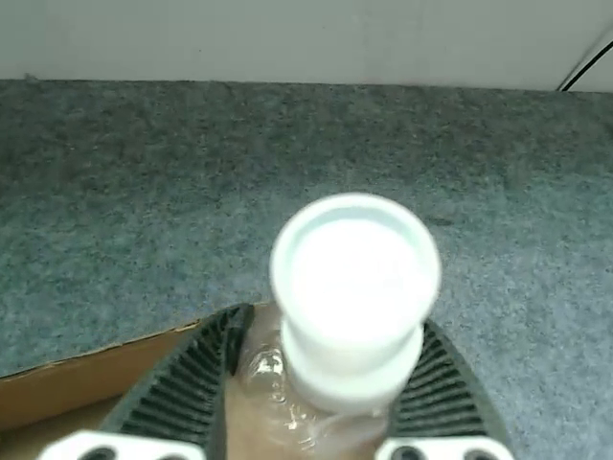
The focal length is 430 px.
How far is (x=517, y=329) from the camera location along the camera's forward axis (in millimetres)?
234

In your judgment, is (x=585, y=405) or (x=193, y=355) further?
(x=585, y=405)

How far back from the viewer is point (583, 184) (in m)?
0.311

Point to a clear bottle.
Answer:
(279, 384)

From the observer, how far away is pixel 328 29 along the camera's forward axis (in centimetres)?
29.4

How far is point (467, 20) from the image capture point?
0.308 m

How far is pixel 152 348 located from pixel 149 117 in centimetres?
17.3

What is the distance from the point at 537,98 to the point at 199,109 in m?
0.276

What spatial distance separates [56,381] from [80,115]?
0.182m

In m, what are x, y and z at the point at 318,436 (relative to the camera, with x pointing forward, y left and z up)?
(0.106, 0.000, -0.050)

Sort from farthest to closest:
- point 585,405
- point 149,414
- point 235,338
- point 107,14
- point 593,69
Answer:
point 593,69 > point 107,14 > point 585,405 > point 235,338 > point 149,414

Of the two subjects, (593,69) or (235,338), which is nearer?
(235,338)

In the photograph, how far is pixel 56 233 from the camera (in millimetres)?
223

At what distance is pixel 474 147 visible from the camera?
31.6 centimetres

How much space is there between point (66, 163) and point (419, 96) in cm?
25.1

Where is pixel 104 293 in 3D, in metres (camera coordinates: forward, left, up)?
(0.209, 0.102, -0.030)

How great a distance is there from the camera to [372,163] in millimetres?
290

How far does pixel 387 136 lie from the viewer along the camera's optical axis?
0.308 metres
